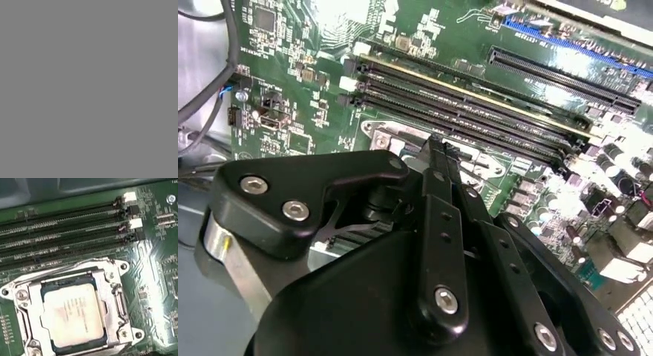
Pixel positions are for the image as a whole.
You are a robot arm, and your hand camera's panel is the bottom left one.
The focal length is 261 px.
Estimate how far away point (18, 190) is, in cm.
17.9
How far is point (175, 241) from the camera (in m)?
0.214
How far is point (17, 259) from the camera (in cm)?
19.8
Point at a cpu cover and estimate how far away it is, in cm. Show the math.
Location: (114, 309)
Edges: (19, 326), (125, 303)
Apparent size = sqrt((125 - 19)^2 + (326 - 303)^2) = 108 px
Physical size ≈ 8.2 cm
Depth = focal length * physical size / apparent size = 261 * 8.2 / 108 = 19.8 cm
